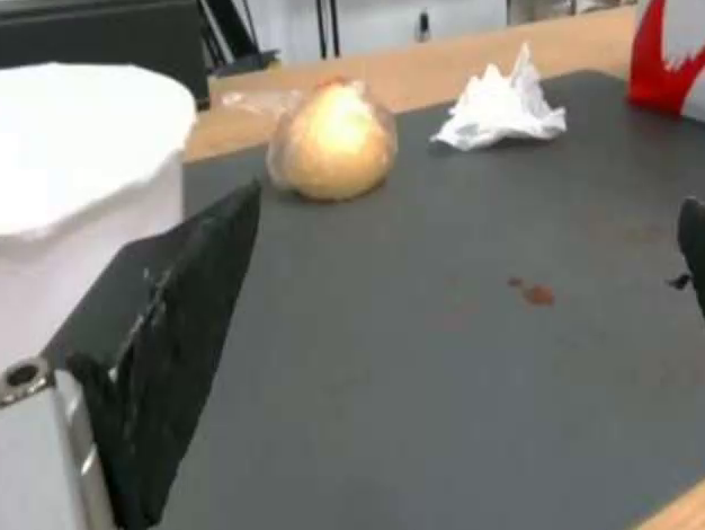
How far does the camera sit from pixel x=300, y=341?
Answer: 283 millimetres
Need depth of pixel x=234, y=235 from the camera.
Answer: 119 millimetres
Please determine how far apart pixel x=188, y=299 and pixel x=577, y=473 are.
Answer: 160 millimetres
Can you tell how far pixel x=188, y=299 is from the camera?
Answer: 101 millimetres
